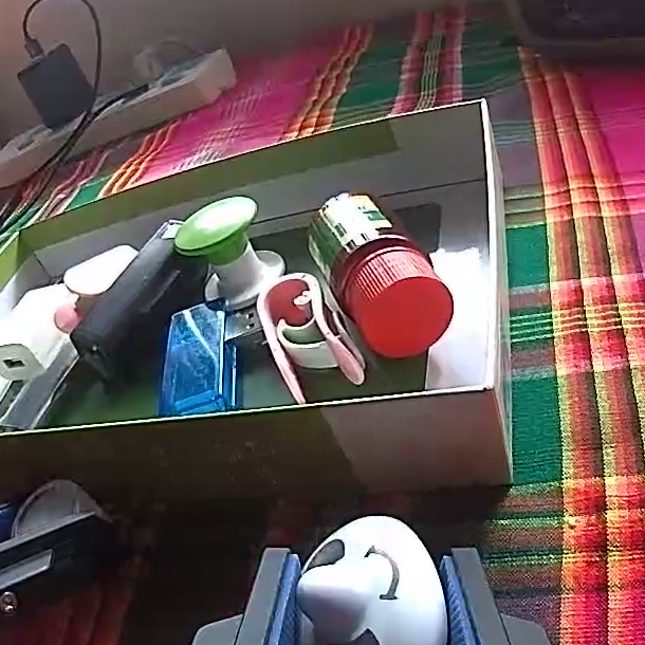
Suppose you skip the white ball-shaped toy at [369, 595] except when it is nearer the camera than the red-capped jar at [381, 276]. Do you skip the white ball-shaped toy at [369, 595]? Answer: no
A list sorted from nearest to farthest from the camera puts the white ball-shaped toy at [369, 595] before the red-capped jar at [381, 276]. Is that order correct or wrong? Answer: correct
